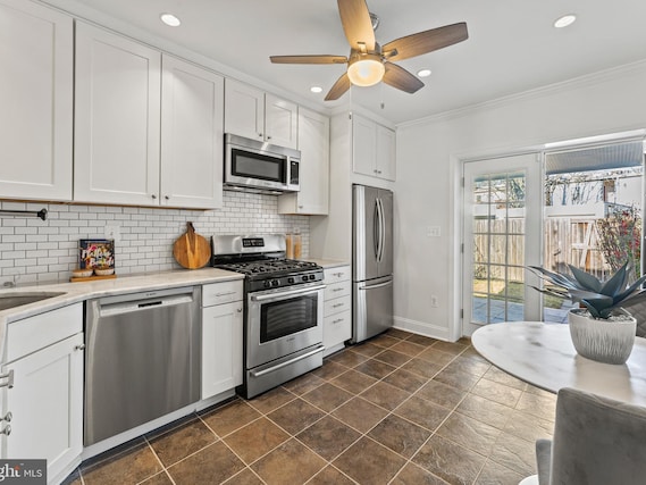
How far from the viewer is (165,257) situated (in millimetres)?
2659

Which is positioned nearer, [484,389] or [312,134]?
[484,389]

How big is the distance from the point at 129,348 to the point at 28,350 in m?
0.50

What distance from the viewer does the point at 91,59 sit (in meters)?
2.01

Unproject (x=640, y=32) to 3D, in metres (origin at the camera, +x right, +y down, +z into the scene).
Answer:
(2.19, -1.45, 2.07)

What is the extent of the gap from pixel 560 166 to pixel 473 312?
6.34 ft

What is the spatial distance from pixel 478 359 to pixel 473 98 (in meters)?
2.64

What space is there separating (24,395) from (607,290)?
2477mm

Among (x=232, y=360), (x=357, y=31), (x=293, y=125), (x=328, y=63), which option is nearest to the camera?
(x=357, y=31)

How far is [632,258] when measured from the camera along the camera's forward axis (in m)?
3.15

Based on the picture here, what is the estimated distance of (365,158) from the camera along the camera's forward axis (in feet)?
11.8

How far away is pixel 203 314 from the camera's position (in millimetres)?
2191

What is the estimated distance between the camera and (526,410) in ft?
7.13

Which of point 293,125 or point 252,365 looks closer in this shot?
point 252,365

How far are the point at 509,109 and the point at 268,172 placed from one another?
2.53 m

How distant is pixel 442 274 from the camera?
143 inches

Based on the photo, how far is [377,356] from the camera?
3.18m

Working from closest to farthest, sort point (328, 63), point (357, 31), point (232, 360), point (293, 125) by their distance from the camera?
point (357, 31), point (328, 63), point (232, 360), point (293, 125)

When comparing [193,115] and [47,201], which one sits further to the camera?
[193,115]

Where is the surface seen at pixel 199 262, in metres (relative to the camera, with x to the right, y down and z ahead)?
(-1.08, 0.18, 2.75)

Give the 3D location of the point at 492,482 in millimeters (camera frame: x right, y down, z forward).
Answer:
(864, 1221, 1557)

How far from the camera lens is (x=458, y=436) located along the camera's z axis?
6.28ft

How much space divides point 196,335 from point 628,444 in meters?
2.14
